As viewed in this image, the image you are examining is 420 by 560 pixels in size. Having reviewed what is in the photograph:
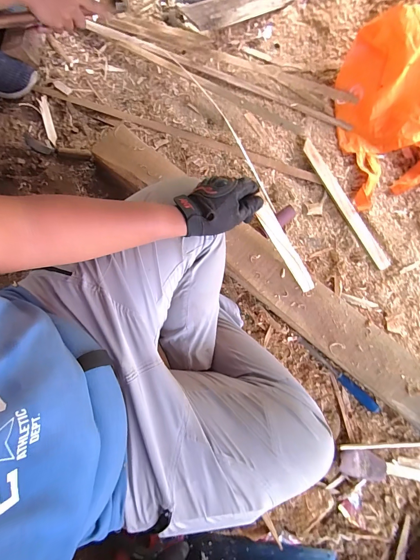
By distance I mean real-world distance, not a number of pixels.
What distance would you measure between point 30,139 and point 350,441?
3.713ft

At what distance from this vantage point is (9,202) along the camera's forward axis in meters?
0.340

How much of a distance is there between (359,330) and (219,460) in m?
0.447

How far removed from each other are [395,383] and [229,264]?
0.461 meters

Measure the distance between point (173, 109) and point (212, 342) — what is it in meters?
0.686

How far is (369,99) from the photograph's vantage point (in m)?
0.833

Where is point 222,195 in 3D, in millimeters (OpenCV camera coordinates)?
(16, -133, 459)

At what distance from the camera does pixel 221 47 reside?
0.886 m

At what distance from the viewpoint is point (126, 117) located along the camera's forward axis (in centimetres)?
81.8

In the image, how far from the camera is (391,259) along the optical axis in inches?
31.94

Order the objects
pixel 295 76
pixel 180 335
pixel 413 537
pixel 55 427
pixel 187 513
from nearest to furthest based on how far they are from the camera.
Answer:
1. pixel 55 427
2. pixel 187 513
3. pixel 180 335
4. pixel 413 537
5. pixel 295 76

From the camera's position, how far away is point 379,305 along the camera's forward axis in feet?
2.567

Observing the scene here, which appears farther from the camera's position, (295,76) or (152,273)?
(295,76)

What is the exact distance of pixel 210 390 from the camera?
48.9 centimetres

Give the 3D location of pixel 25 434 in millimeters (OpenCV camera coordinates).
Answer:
(-150, 125, 219)

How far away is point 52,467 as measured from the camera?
0.240m

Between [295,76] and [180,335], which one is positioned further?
[295,76]

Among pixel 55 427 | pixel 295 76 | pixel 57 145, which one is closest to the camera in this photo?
pixel 55 427

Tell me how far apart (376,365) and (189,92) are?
2.917 ft

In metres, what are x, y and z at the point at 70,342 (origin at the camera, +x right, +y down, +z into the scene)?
(-0.186, 0.082, 0.361)

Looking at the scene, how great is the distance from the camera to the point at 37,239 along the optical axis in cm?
35.1

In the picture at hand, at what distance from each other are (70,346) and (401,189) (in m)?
0.928
